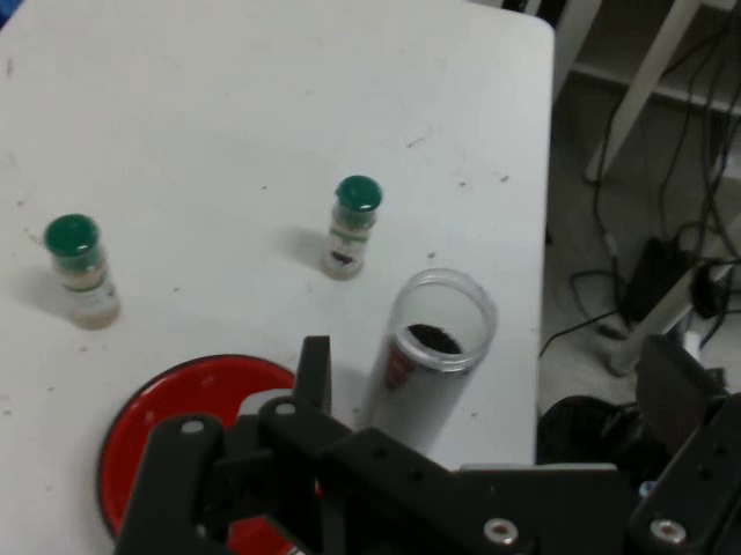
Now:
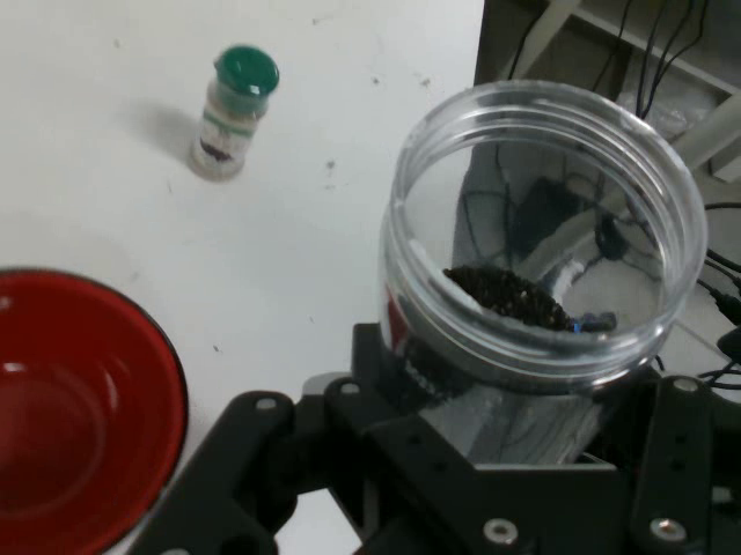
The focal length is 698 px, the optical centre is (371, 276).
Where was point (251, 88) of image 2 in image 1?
[362, 206]
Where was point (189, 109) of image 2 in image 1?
[319, 228]
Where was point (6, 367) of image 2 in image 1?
hidden
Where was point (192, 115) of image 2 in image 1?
[322, 231]
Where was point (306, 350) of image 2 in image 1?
hidden
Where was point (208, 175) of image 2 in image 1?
[337, 275]
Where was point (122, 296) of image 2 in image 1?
[284, 368]
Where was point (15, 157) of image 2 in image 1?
[200, 280]
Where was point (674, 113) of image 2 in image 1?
out of view
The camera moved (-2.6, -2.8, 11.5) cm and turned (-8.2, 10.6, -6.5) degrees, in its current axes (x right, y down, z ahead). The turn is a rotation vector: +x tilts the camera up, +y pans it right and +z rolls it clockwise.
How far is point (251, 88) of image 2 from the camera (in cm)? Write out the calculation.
In image 1: (362, 206)
Lens distortion: small
Corrected for the turn = (362, 206) rotated by (8.2, -10.6, 6.5) degrees = (243, 92)
Shift in x = 243 - 251 = -8 px, too small to triangulate
Estimated depth ~ 40.7 cm
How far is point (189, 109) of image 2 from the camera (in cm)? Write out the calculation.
In image 1: (319, 228)
Lens distortion: small
Corrected for the turn = (319, 228) rotated by (8.2, -10.6, 6.5) degrees = (195, 109)
Shift in x = 195 - 189 = 6 px, too small to triangulate
Estimated depth ~ 50.6 cm
